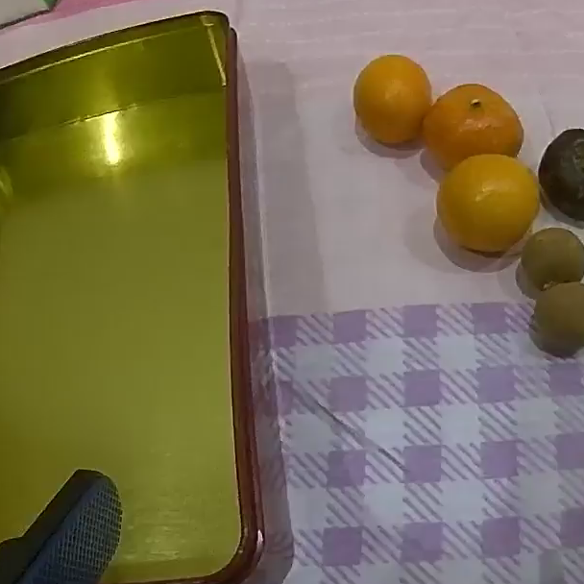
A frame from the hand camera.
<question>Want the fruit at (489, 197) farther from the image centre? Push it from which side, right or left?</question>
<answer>left</answer>
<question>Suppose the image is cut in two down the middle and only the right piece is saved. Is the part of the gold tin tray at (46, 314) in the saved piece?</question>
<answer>no</answer>
